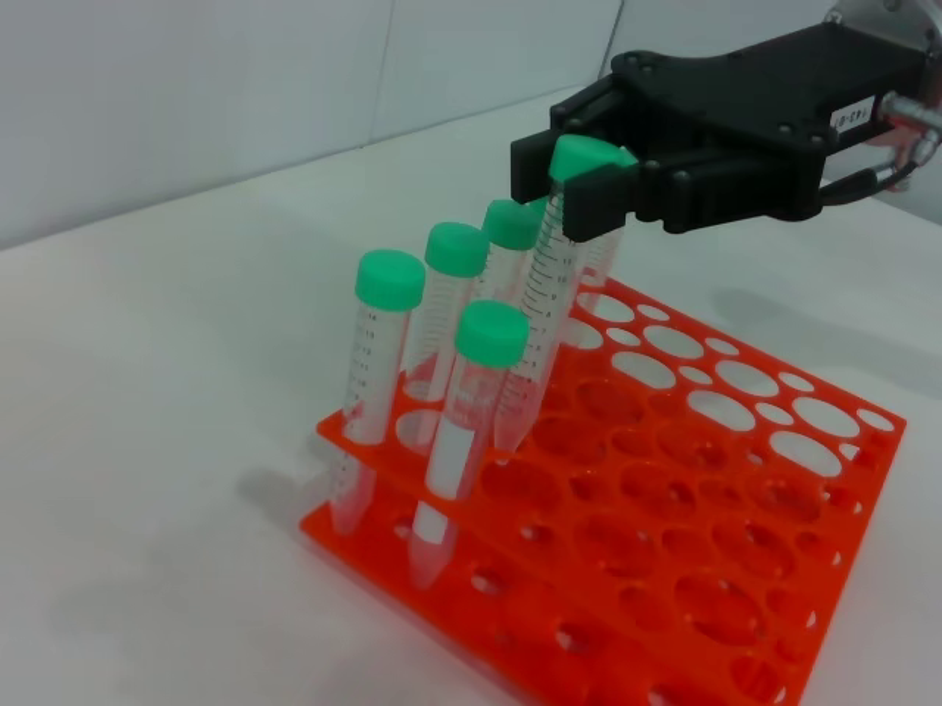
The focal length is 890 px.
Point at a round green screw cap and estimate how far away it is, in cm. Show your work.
Location: (390, 278)
Edge pixels: (358, 275), (422, 286)
Apparent size = √((422 - 358)² + (286 - 275)²) = 65 px
True size ≈ 1.8 cm
Depth = focal length · true size / apparent size = 890 · 1.8 / 65 = 24.6 cm
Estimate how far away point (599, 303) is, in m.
0.439
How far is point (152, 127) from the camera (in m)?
0.467
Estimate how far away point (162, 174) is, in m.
0.487
